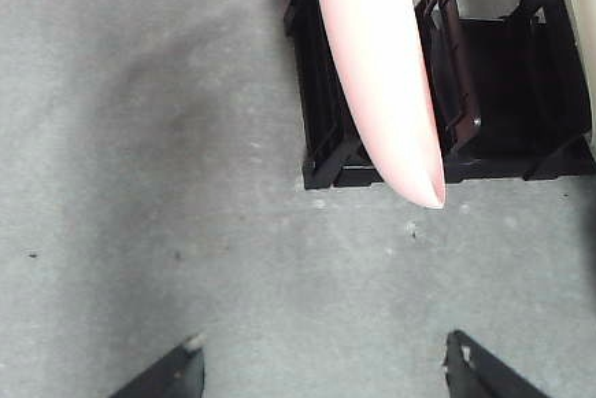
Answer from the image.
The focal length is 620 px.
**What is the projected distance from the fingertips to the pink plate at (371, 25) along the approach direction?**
Around 14.8 centimetres

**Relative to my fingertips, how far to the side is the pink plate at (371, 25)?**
Right 1.7 centimetres

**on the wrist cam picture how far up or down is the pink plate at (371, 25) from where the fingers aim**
Up 5.1 centimetres

